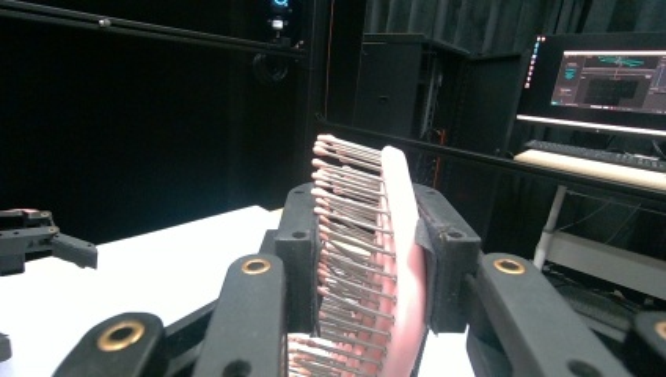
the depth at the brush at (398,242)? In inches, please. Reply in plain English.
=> Along the camera's viewing axis, the brush at (398,242) is 3.4 inches out.
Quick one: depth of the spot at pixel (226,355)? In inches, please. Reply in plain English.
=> The distance between the lens and the spot at pixel (226,355) is 1.9 inches.
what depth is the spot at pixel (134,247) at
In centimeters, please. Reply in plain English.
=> In this image, the depth of the spot at pixel (134,247) is roughly 51.4 centimeters.
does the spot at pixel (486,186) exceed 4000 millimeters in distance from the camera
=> no
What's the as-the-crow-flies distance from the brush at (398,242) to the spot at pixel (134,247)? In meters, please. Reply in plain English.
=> The real-world distance between the brush at (398,242) and the spot at pixel (134,247) is approximately 0.536 meters.
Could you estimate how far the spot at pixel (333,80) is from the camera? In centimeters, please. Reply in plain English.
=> Relative to the camera, the spot at pixel (333,80) sits at a depth of 149.1 centimeters.
